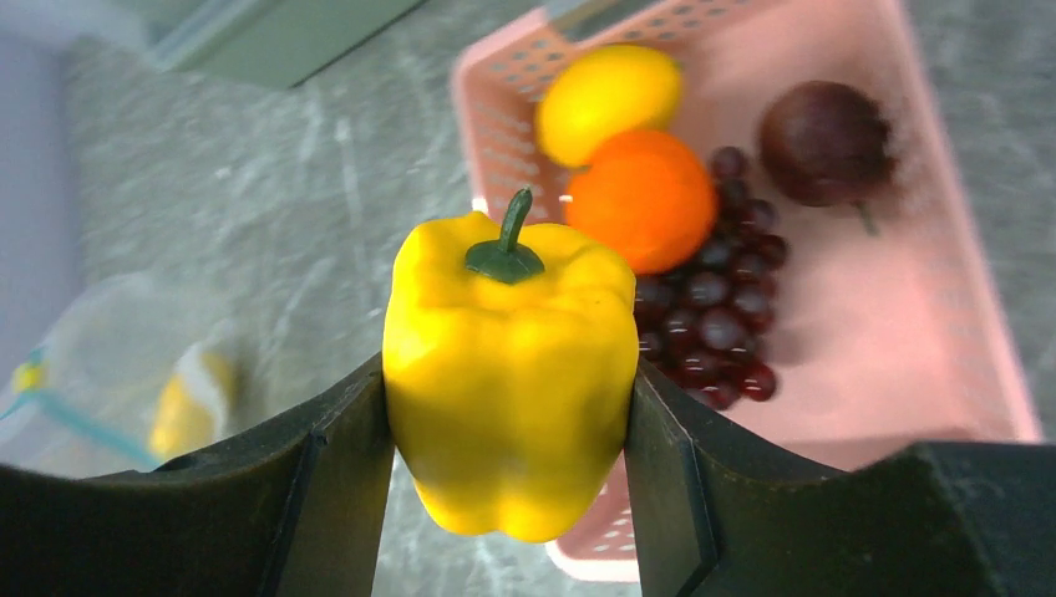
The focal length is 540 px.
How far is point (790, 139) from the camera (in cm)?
25.4
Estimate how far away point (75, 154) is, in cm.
71.6
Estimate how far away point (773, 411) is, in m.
0.304
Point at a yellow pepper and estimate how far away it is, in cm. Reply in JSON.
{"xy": [511, 336], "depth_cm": 11.7}
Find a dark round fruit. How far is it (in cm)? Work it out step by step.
Position in the image: (705, 292)
Edges: (685, 290), (730, 290)
Apparent size = 730 − 685 = 45 px
True size ≈ 2.1 cm
Depth = focal length × true size ÷ apparent size = 540 × 2.1 ÷ 45 = 25.2 cm
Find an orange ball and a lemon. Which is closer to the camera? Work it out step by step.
Orange ball: at (643, 205), depth ≈ 25.6 cm
Lemon: at (614, 96), depth ≈ 29.1 cm
Comparison: 25.6 < 29.1
Closer: orange ball
